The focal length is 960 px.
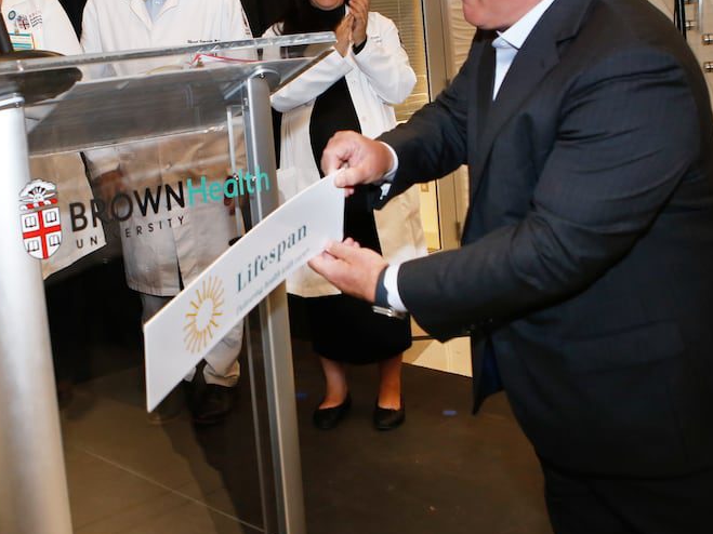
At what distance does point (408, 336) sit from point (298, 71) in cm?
195

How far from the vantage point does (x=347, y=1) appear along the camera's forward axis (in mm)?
3269

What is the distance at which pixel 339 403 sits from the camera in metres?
3.50

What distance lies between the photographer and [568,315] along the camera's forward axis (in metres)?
1.54

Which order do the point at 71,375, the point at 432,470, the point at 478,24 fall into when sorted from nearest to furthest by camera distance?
the point at 71,375 → the point at 478,24 → the point at 432,470

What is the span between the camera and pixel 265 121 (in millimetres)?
1604

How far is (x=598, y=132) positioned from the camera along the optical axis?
1.39 m

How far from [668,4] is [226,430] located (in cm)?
474

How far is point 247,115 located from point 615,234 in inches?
23.7

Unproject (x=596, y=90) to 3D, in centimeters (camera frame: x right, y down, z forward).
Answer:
(34, -25, 140)

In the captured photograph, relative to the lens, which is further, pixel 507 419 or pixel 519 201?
pixel 507 419

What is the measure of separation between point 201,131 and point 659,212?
2.30ft

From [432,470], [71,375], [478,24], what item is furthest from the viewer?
[432,470]

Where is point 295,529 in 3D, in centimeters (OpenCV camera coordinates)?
(-11, 46, 175)

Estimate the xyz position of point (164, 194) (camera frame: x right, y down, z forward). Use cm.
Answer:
(-30, -11, 145)

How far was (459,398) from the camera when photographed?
3.71m

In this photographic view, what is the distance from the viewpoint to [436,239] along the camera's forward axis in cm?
587

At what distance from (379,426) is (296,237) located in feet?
6.99

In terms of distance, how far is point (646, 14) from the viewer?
151 centimetres

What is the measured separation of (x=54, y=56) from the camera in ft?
3.85

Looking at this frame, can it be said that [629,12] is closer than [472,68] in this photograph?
Yes

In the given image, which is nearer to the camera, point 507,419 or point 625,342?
point 625,342

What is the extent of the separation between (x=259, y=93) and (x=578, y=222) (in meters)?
0.55
